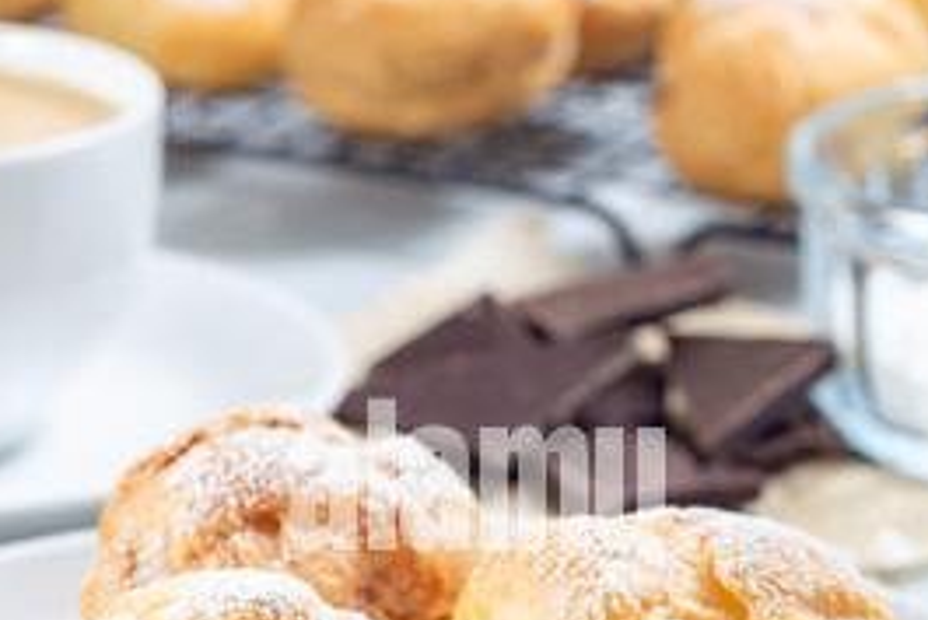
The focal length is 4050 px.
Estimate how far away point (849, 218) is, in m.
0.716
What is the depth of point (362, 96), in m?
0.865
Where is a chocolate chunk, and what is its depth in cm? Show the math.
Location: (478, 376)
Endpoints: (341, 404), (611, 355)
Size in pixels = √((611 - 341)² + (404 - 355)²) = 274 px
True size ≈ 4.9 cm
Distance = focal length × true size / size in pixels = 4050 × 4.9 / 274 = 72.4 cm
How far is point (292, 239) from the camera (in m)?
0.860
